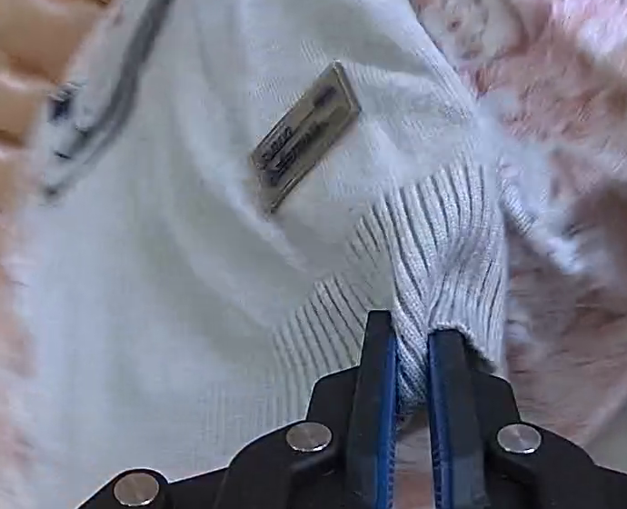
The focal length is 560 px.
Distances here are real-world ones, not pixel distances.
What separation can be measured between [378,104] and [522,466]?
0.342ft

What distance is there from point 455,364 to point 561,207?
56 mm

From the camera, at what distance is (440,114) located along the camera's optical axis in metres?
0.14

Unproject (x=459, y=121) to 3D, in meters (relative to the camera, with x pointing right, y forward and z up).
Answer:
(0.035, 0.131, 0.032)

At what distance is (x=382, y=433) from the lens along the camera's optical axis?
84mm

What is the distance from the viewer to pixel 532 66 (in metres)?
0.13

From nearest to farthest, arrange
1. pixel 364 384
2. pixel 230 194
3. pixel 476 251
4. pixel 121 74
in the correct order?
pixel 364 384 → pixel 476 251 → pixel 230 194 → pixel 121 74

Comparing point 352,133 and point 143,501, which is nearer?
point 143,501

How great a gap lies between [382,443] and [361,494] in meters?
0.01

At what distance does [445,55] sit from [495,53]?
1.4 cm

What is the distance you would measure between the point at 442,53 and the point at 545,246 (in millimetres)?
61

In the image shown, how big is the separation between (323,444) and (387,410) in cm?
1.4

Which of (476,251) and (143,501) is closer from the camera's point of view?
(143,501)

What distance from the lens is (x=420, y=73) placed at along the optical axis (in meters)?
0.14

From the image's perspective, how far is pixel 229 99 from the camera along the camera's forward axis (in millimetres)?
205

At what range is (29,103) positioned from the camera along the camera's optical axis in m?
0.73

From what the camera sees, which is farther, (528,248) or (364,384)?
(528,248)

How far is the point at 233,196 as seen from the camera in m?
0.19

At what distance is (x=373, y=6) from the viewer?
15.1 centimetres

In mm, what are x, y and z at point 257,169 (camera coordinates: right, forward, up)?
(-19, 183, 27)

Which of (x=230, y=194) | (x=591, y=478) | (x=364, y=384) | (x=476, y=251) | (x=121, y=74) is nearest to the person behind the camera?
(x=591, y=478)

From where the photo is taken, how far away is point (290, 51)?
0.582 ft

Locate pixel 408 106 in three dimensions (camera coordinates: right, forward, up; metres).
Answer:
(0.024, 0.141, 0.038)
